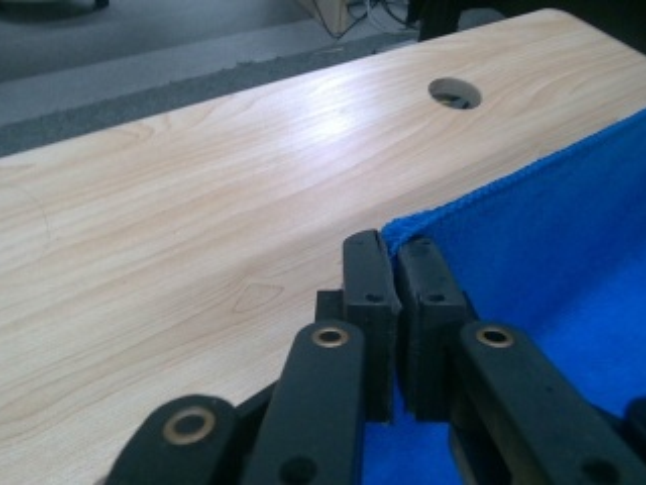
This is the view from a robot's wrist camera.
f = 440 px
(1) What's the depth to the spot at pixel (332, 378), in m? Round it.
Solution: I'd say 0.06 metres.
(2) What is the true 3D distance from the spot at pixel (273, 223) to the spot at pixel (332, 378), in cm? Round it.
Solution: 23 centimetres or so.
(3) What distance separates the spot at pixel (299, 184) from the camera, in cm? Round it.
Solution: The depth is 31 centimetres.
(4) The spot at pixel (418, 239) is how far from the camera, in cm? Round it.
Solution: About 11 centimetres from the camera.
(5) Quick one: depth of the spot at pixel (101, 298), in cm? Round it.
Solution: Around 25 centimetres.
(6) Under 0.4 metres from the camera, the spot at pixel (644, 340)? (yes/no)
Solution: yes
